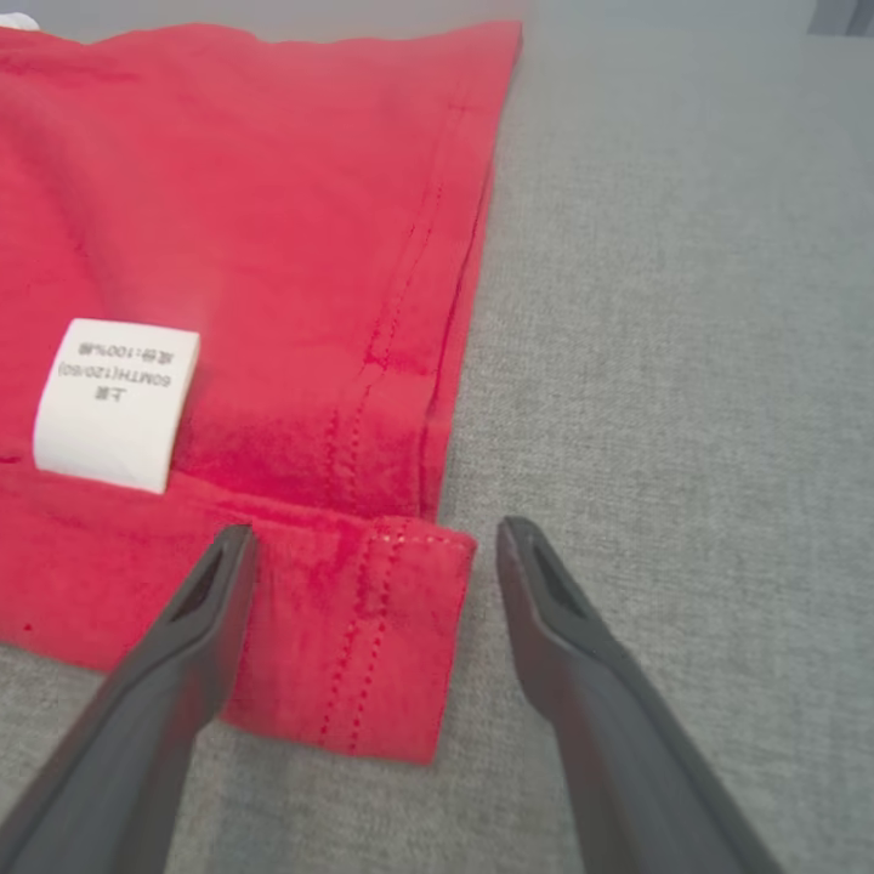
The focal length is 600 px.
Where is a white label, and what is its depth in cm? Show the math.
Location: (115, 408)
Endpoints: (97, 480), (129, 323)
Apparent size = √((129 − 97)² + (480 − 323)²) = 160 px
Actual size ≈ 3.1 cm
Distance = focal length × actual size / apparent size = 600 × 3.1 / 160 = 11.6 cm
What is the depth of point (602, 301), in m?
0.150
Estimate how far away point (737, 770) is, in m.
0.094
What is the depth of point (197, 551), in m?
0.108
